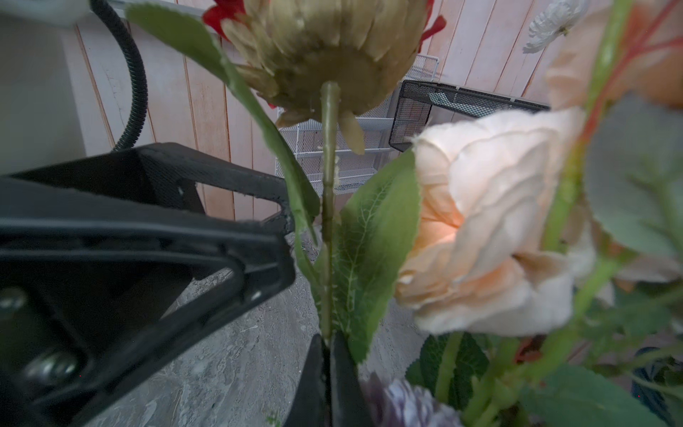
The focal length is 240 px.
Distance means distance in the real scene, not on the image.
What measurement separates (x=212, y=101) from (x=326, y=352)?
539 mm

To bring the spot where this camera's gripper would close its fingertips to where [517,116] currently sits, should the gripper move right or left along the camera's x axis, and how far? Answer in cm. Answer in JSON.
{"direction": "right", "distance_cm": 4.2}

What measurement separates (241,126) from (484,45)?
54.5 cm

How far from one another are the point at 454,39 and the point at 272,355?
0.717 m

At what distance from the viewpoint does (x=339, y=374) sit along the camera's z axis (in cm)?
6.4

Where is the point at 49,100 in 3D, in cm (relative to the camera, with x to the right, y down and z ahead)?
(-45.1, -16.7, 38.6)

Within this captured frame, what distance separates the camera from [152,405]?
32.5 centimetres

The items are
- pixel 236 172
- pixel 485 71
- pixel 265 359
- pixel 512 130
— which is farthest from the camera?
pixel 485 71

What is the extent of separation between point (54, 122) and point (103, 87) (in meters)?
0.098

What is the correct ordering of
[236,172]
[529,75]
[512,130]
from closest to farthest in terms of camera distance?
[512,130] < [236,172] < [529,75]

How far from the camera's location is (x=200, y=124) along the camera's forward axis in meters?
0.501

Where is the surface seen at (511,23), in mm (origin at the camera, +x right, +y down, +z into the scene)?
(351, -332, 454)

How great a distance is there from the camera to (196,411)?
326 millimetres

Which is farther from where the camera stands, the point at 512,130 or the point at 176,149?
the point at 176,149

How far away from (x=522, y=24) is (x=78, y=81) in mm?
783

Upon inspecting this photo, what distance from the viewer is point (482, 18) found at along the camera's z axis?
1.611 feet

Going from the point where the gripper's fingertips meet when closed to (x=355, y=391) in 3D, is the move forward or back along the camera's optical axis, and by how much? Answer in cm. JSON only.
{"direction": "back", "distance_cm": 3.4}

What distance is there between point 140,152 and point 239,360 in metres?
0.371

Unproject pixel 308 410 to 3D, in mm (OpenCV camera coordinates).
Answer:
(-4, 44, 56)

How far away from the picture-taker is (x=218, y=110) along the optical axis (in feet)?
1.654

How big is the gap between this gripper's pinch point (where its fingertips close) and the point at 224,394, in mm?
355

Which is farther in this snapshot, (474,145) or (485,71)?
(485,71)

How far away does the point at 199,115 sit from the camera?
0.493 meters

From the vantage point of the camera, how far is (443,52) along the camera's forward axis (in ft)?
1.869

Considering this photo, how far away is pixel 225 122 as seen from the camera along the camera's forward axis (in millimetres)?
521

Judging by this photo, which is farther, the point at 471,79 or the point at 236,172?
the point at 471,79

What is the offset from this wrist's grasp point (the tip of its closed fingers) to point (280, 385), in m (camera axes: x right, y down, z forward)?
(-0.077, 0.197, 0.269)
